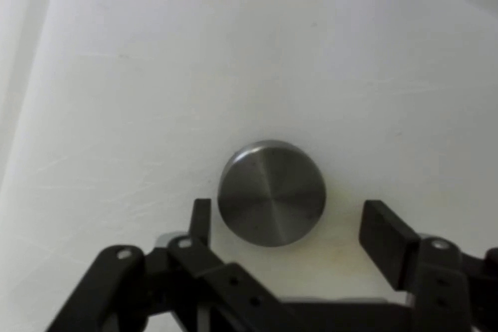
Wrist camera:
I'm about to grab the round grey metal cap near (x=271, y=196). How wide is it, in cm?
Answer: around 4.4 cm
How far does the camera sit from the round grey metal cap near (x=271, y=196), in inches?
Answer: around 5.9 in
